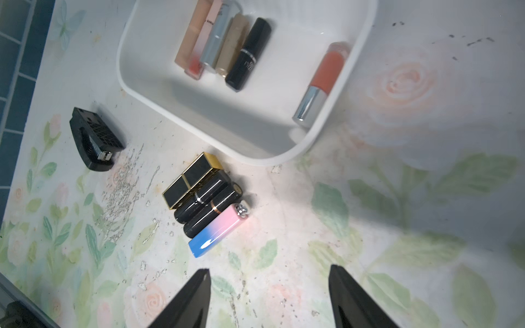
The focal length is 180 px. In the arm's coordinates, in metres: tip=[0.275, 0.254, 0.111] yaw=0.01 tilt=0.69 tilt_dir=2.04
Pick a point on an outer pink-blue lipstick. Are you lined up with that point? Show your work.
Outer pink-blue lipstick: pixel (218, 230)
Spot straight below the gripper: (299, 237)
Offset right in the image ~ -0.084 m
Offset up in the image ~ 0.003 m
Image right, in the arm's axes = (cos(yaw), sin(yaw)) = (cos(0.01), sin(0.01)) = (1.000, 0.010)
Image up, in the arm's axes = (-sin(yaw), cos(yaw)) = (-0.010, 1.000)
Move = offset right * image right + offset up * image up = -0.084 * (1.000, 0.010) + 0.003 * (-0.010, 1.000) = (-0.084, 0.002) m
Goal = tip + move = (0.275, 0.254) + (-0.084, 0.002) = (0.191, 0.256) m
Length of the move = sqrt((-0.084)**2 + 0.002**2) = 0.084 m
Lined up (within 0.02 m)? 0.084 >= 0.02, so no
